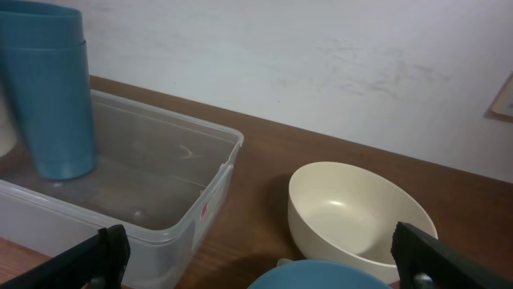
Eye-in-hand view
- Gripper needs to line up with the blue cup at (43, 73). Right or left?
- Left.
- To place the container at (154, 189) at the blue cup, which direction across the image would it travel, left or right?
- Left.
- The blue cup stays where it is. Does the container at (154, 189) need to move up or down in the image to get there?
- Up.
